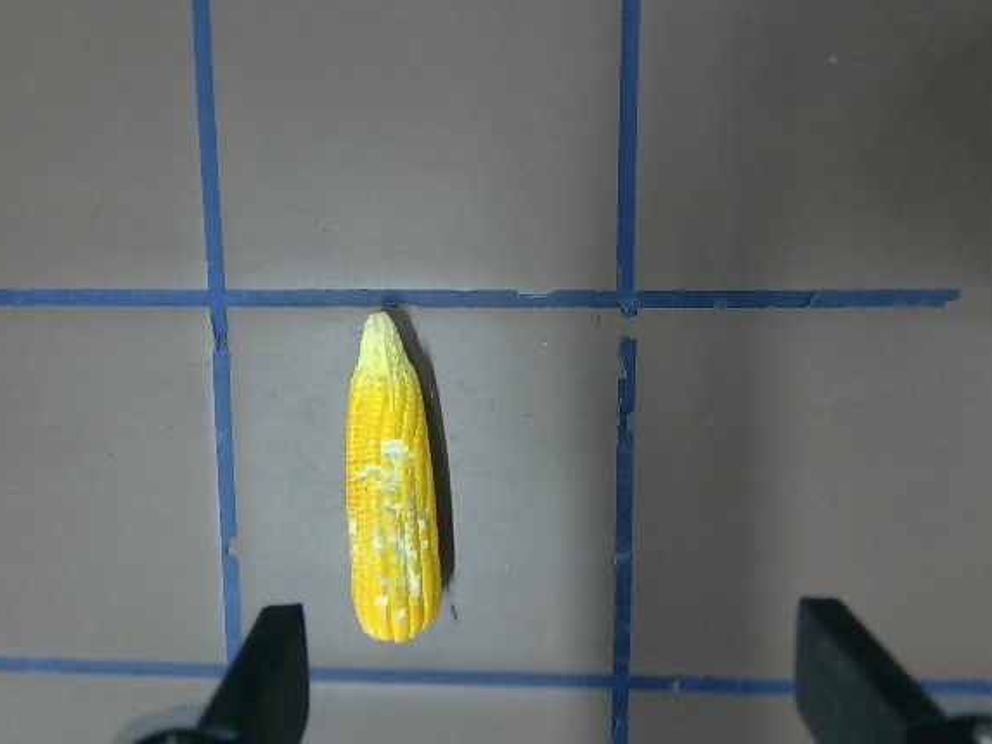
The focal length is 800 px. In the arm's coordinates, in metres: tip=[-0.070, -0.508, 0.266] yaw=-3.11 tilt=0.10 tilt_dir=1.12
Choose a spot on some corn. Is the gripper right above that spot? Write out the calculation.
Corn: pixel (392, 485)
Where the gripper would land: (530, 338)
Gap right in the picture ≈ -0.071 m
Gap up in the picture ≈ -0.070 m
Picture right, in the arm's axes = (cos(yaw), sin(yaw)) = (cos(-3.11), sin(-3.11)) = (-1.000, -0.032)
Picture up, in the arm's axes = (-sin(yaw), cos(yaw)) = (0.032, -1.000)
Move = gap right × picture right + gap up × picture up = -0.071 × (-1.000, -0.032) + (-0.070) × (0.032, -1.000) = (0.069, 0.072) m
New position = tip + move = (-0.070, -0.508) + (0.069, 0.072) = (-0.001, -0.436) m
Distance to move = √(0.069² + 0.072²) = 0.100 m
Lined up (within 0.02 m)? 0.100 ≥ 0.02, so no
